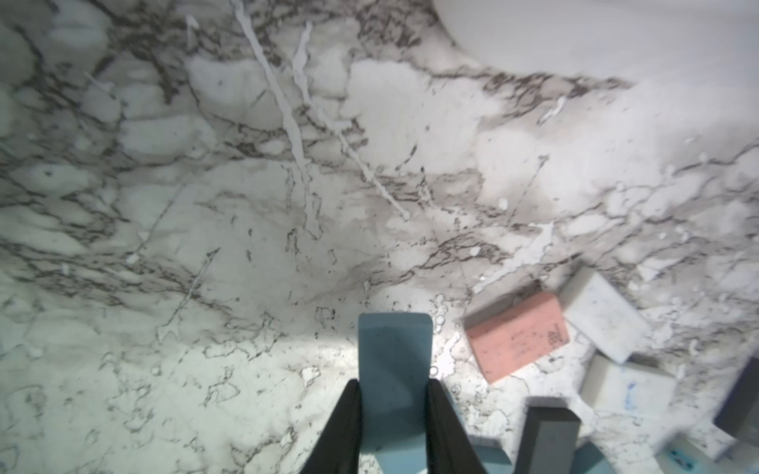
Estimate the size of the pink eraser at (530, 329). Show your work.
Actual span ≈ 4.2 cm
Opposite edges: (475, 358), (561, 314)
Span in pixels = sqrt((561 - 475)^2 + (358 - 314)^2) = 97 px
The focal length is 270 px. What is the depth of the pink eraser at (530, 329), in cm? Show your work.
Distance from the camera = focal length * actual span / span in pixels = 270 * 4.2 / 97 = 11.7 cm
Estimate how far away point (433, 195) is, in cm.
11.0
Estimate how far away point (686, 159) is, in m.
0.120
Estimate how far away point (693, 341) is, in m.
0.140
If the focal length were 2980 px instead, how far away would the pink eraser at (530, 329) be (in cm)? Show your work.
Distance from the camera = focal length * actual span / span in pixels = 2980 * 4.2 / 97 = 129.0 cm
